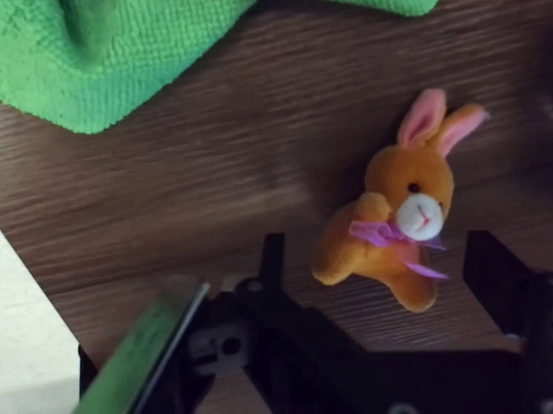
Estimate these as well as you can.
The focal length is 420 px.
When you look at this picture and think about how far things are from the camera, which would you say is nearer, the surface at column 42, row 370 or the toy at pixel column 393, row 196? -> toy at pixel column 393, row 196
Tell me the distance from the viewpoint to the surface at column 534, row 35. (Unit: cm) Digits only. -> 15.8
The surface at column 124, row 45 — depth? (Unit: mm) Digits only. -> 141
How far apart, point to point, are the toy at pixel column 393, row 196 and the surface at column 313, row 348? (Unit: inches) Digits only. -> 3.5
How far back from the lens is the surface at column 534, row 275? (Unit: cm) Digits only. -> 12.1
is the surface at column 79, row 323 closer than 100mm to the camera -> no
